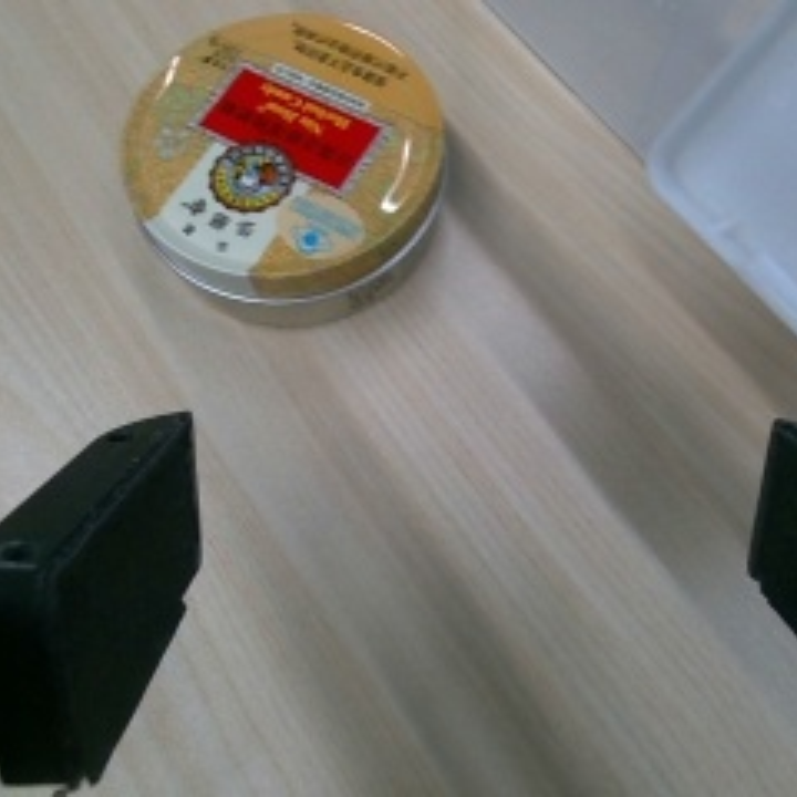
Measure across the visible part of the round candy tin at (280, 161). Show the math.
True size: about 7.0 cm
Edges: (145, 94), (424, 233)
Size in pixels = sqrt((424 - 145)^2 + (233 - 94)^2) = 312 px
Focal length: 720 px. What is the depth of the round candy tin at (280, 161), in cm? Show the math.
Distance = focal length * true size / size in pixels = 720 * 7.0 / 312 = 16.2 cm
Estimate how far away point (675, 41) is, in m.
0.180
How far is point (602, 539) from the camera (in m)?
0.148
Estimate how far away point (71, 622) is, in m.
0.063
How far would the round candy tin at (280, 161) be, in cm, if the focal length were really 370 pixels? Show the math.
Distance = focal length * true size / size in pixels = 370 * 7.0 / 312 = 8.3 cm
